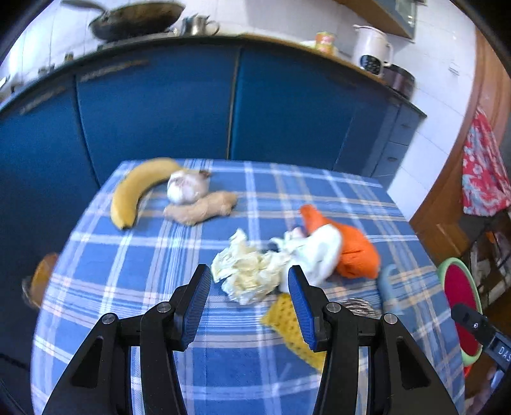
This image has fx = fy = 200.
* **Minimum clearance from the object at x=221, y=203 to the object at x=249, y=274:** 0.052 metres
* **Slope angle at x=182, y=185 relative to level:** 29 degrees
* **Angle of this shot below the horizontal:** 42 degrees
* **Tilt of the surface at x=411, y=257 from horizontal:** 0 degrees
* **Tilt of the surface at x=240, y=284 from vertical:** 58 degrees
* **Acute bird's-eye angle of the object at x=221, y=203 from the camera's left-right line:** 25 degrees
